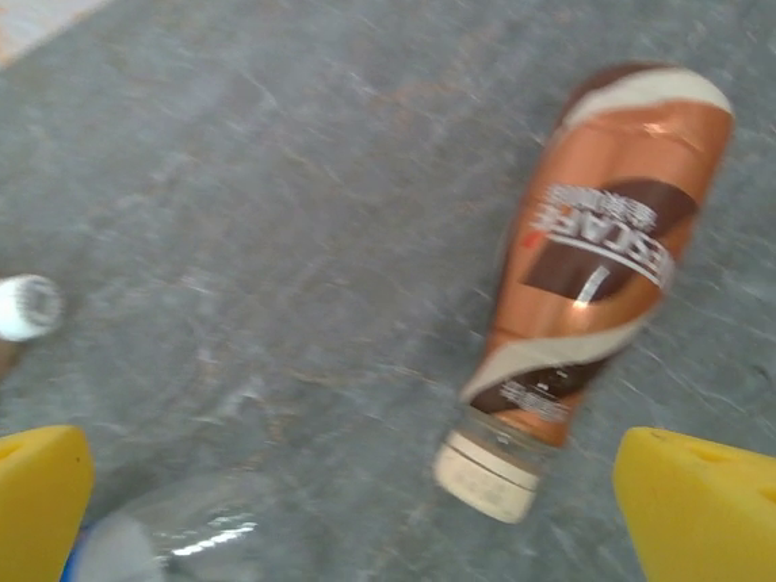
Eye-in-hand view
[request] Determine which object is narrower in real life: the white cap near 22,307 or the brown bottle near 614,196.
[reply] the white cap
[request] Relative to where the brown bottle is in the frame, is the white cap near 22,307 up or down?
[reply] down
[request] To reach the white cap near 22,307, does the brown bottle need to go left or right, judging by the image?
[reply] left
